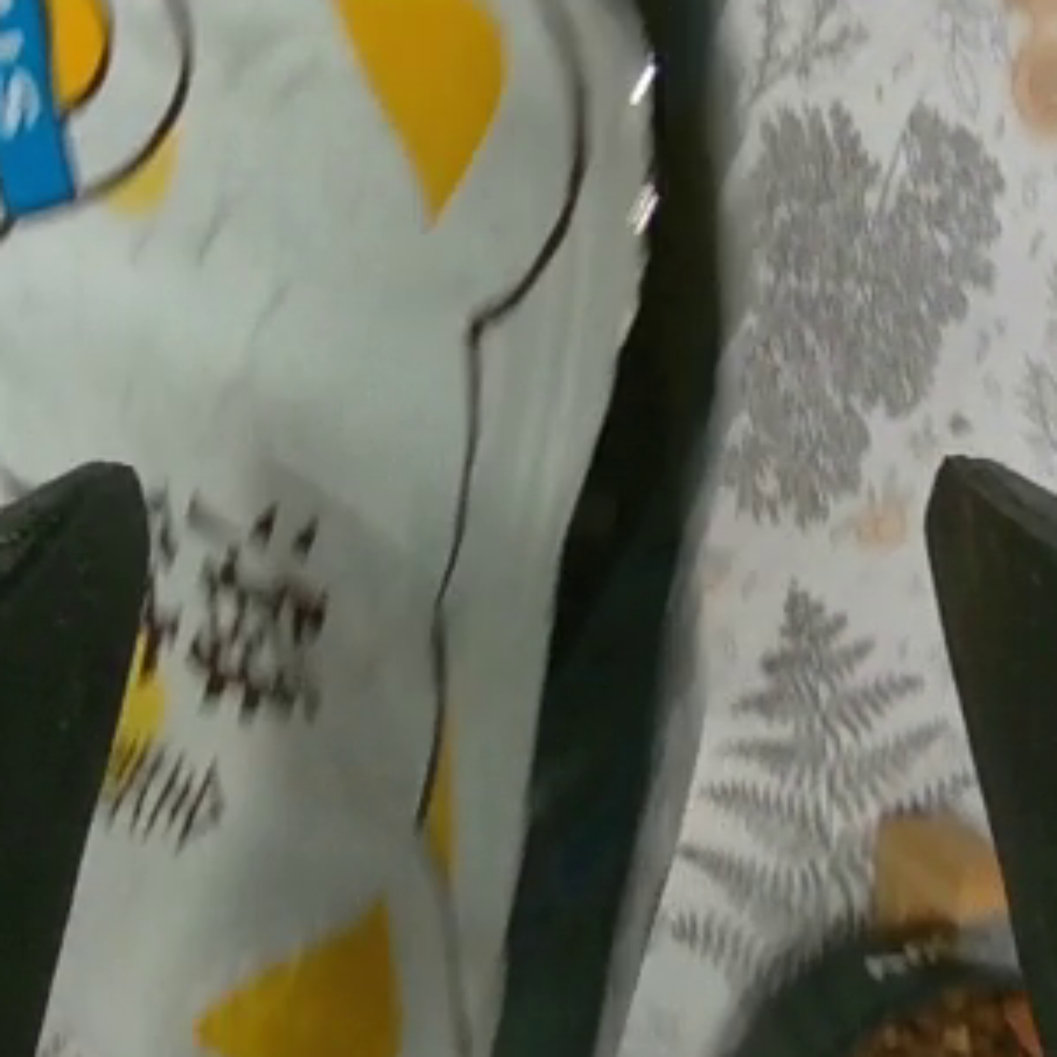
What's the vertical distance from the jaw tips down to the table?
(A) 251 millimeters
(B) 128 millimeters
(A)
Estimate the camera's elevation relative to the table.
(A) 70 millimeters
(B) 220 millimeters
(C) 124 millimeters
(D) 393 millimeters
(D)
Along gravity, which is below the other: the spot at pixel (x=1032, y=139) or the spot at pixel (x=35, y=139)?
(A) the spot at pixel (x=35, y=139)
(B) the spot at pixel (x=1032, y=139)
(B)
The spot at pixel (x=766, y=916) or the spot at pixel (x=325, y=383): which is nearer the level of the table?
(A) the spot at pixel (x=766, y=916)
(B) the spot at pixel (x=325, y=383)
(A)
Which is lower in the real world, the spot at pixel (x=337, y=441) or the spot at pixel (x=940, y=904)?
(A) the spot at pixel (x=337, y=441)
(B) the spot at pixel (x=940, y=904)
(B)
